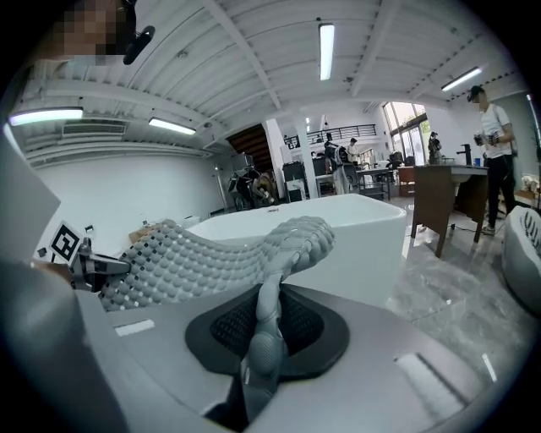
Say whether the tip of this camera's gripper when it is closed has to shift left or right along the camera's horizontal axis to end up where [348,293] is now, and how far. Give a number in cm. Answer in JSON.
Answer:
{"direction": "right", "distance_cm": 32.6}

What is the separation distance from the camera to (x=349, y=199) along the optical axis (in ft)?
2.557

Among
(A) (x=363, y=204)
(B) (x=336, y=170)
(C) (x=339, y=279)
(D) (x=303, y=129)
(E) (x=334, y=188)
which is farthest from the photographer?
(E) (x=334, y=188)

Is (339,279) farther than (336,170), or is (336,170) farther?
(336,170)

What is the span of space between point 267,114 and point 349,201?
3232mm

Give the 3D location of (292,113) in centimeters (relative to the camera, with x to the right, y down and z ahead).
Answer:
(53.3, -254.3, 258.5)

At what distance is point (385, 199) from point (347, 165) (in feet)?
4.996

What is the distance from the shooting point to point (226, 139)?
3.566 meters

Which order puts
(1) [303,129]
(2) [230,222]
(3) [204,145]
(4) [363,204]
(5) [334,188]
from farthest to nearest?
(3) [204,145]
(5) [334,188]
(1) [303,129]
(2) [230,222]
(4) [363,204]

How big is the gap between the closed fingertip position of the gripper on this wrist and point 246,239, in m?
0.398

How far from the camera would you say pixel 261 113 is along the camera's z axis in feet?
8.881

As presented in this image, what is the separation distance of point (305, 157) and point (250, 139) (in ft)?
6.754

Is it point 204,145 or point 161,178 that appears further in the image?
point 204,145

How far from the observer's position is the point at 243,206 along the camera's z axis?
3.745m

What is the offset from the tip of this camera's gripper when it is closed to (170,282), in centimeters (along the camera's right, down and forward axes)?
(-22.9, 9.8, 12.9)

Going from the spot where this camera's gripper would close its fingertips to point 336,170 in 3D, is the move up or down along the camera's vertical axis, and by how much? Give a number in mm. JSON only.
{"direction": "up", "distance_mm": 988}

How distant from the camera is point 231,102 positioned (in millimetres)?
2165

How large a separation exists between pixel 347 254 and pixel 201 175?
481.6 centimetres

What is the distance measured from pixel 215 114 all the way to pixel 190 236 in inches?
120.25

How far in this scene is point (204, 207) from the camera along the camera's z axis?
406.6 cm

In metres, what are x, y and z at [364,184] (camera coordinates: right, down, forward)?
(2.099, -0.753, 2.451)

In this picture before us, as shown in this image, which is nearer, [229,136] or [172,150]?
[172,150]

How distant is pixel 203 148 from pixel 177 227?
424.6 cm

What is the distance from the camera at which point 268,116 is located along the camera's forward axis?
107.34 inches

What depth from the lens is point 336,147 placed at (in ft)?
6.956

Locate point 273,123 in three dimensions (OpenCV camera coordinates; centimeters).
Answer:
(8.4, -320.2, 372.5)

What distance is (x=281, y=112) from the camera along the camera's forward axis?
264.4 centimetres
